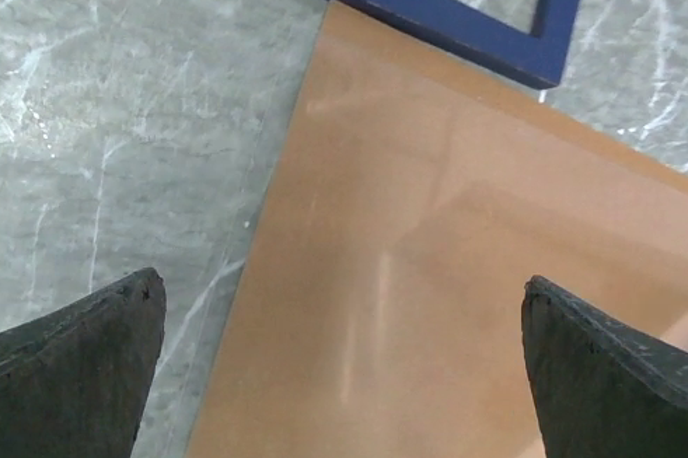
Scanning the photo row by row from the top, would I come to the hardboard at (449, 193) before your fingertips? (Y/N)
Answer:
Y.
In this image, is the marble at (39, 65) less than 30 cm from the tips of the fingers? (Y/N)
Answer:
Y
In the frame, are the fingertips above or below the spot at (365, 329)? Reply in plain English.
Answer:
The fingertips appear above the spot at (365, 329) in the frame.
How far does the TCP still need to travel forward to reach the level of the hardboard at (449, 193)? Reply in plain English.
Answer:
The forward offset of the hardboard at (449, 193) from the gripper's fingertips along the tool axis is 5.6 in.
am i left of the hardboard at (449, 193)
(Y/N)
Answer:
Y
